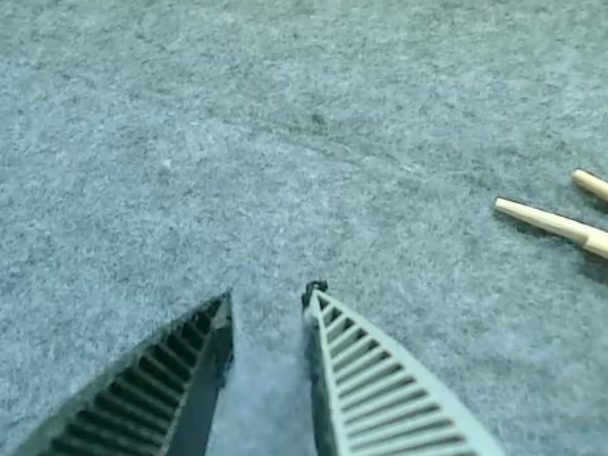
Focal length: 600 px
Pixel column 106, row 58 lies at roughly 271 millimeters from the camera.
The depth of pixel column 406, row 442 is 93 millimeters.
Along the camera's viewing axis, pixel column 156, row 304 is 202 millimeters out.
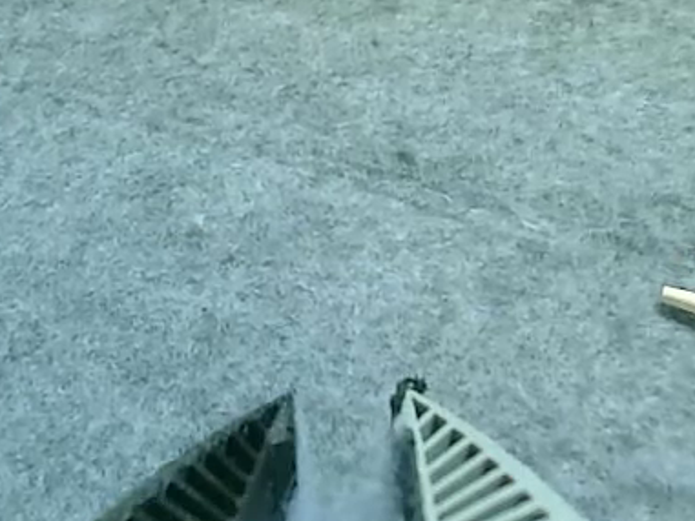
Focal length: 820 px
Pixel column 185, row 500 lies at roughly 113 millimeters from the camera.
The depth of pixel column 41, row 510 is 195 millimeters.
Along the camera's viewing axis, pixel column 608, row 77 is 239 millimeters out.
